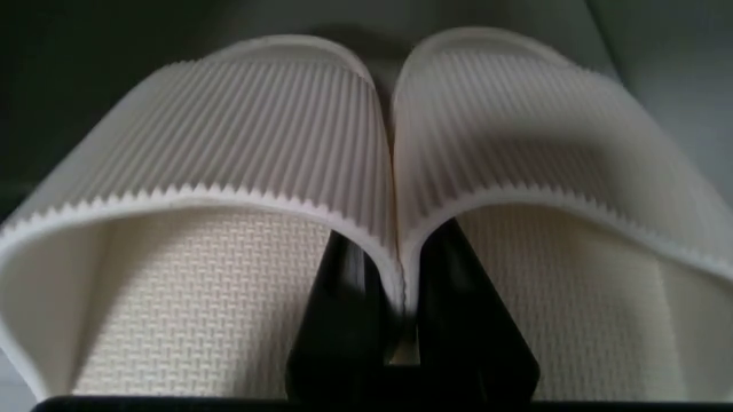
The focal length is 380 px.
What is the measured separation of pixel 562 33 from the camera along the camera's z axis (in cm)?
22.4

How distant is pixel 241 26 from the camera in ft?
0.71

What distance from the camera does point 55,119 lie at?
245 millimetres

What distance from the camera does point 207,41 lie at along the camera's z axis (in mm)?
219

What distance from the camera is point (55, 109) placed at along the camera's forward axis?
0.24m

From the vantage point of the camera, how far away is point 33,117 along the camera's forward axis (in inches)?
9.46

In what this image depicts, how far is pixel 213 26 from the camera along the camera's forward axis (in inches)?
8.44

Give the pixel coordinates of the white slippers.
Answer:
(265, 149)

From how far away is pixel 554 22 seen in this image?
22.4 centimetres
